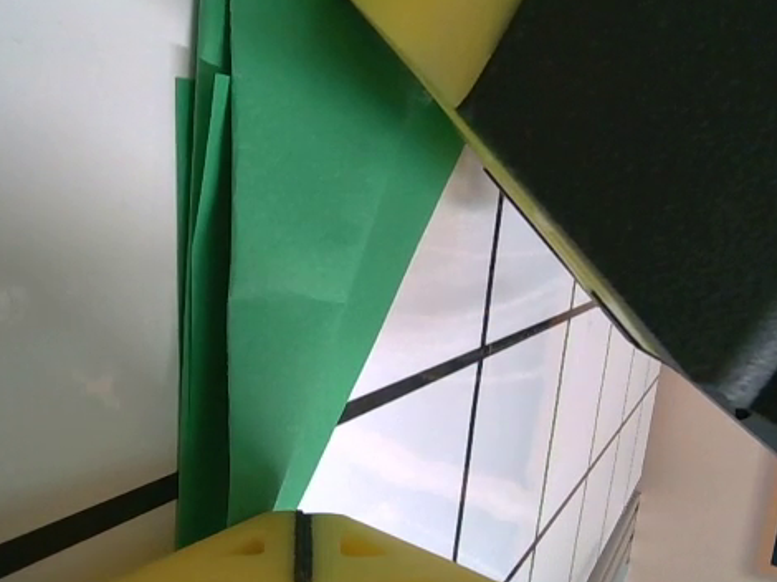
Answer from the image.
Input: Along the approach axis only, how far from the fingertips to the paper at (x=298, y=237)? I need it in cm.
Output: 2.0
